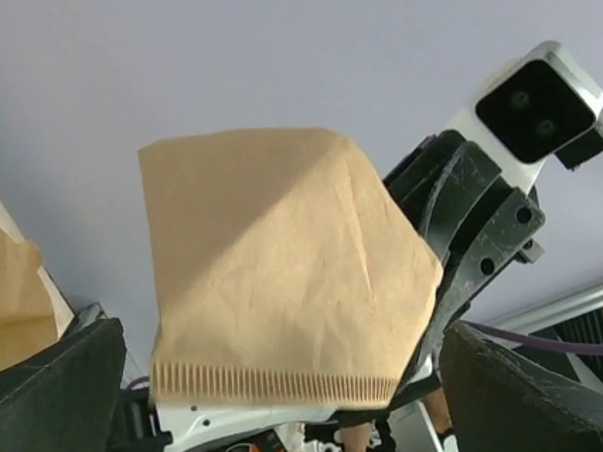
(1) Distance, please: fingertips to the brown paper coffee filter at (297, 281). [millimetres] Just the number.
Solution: 17
